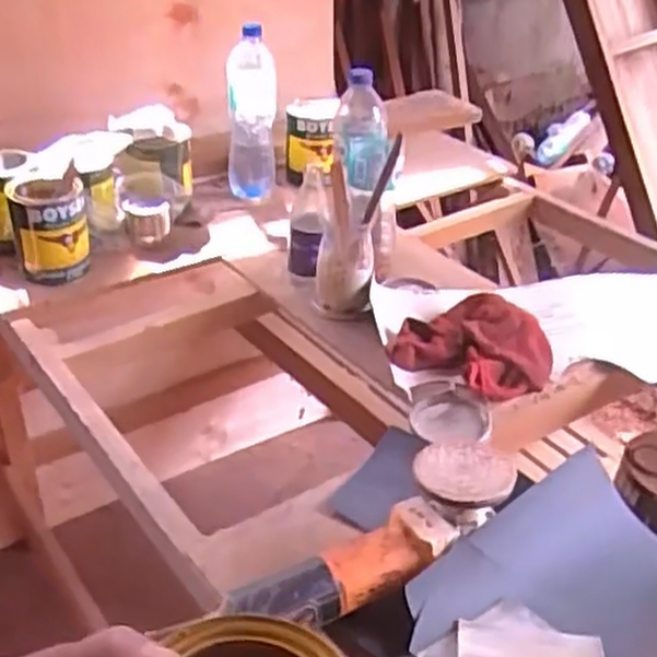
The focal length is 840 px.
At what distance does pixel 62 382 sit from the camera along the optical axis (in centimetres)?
101.8

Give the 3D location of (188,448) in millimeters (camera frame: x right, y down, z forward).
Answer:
(-323, 277, 1908)

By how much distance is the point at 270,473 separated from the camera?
6.643 feet

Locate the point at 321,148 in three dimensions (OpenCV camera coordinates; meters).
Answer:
(-0.012, -0.303, 1.439)

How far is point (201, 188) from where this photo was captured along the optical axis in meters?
1.495

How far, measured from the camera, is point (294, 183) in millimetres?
1438

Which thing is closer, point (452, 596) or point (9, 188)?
point (452, 596)

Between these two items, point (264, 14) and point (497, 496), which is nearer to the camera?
point (497, 496)

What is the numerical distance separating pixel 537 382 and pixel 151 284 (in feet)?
1.929

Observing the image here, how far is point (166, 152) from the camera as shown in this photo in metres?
1.276

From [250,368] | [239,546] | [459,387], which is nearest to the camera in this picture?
[239,546]

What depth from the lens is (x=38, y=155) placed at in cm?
118.8

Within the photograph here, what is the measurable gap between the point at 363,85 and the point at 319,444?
105.4 centimetres

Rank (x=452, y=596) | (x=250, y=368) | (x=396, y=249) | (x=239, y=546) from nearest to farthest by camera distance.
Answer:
1. (x=452, y=596)
2. (x=239, y=546)
3. (x=396, y=249)
4. (x=250, y=368)

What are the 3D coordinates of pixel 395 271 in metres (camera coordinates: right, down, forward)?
(0.098, -0.084, 1.271)

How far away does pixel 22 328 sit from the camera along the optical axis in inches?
43.82

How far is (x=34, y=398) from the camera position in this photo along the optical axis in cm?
161.8

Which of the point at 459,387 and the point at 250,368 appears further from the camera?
the point at 250,368

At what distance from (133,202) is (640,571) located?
0.867m

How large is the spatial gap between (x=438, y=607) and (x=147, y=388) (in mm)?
1138

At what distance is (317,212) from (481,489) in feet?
1.889

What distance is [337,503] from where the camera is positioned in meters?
0.853

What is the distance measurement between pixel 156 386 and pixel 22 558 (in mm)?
463
